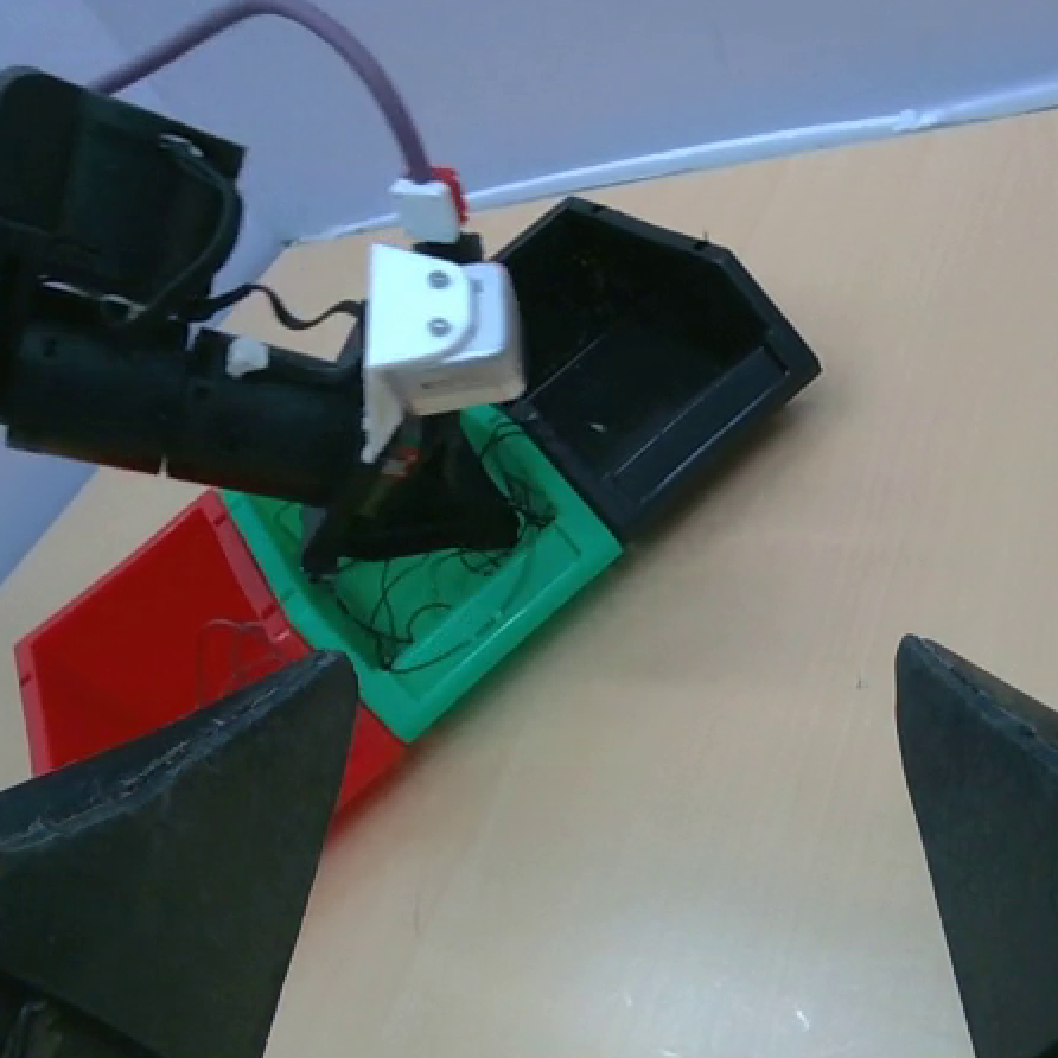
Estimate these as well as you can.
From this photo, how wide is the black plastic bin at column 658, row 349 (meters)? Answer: Roughly 0.119 m.
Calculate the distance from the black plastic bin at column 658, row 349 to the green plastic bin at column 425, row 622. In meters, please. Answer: Roughly 0.207 m.
